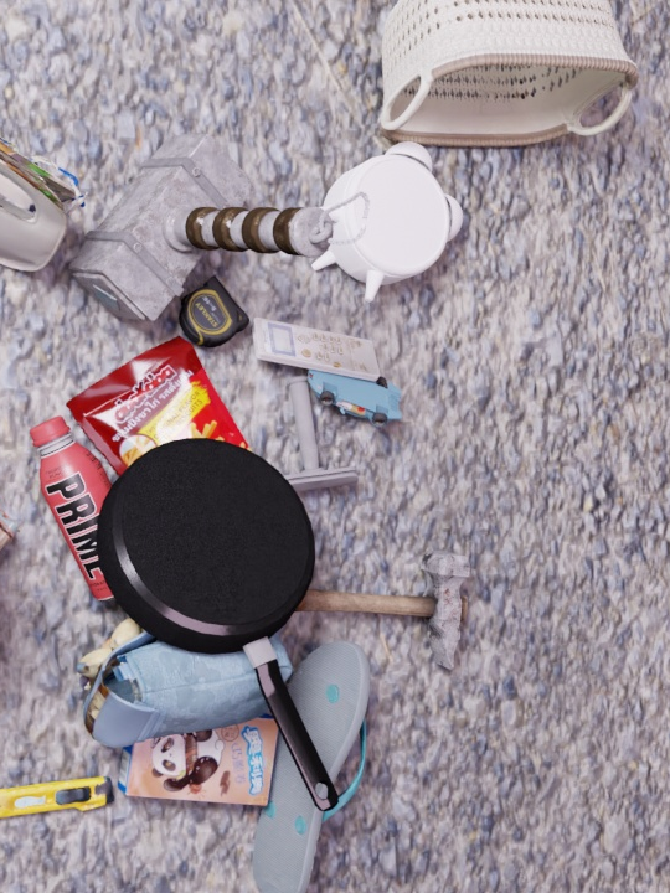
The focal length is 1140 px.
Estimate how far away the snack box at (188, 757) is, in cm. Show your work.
Opposite edges: (128, 751), (274, 760)
True size ≈ 14.5 cm
Apparent size = √((274 - 128)² + (760 - 751)²) = 146 px
Distance from the camera = focal length × true size / apparent size = 1140 × 14.5 / 146 = 113.2 cm
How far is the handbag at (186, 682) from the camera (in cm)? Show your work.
Opposite edges: (82, 705), (256, 670)
True size ≈ 16.5 cm
Apparent size = √((256 - 82)² + (705 - 670)²) = 177 px
Distance from the camera = focal length × true size / apparent size = 1140 × 16.5 / 177 = 106.3 cm
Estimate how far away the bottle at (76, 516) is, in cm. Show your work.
Opposite edges: (30, 431), (114, 598)
True size ≈ 17.7 cm
Apparent size = √((114 - 30)² + (598 - 431)²) = 187 px
Distance from the camera = focal length × true size / apparent size = 1140 × 17.7 / 187 = 107.9 cm
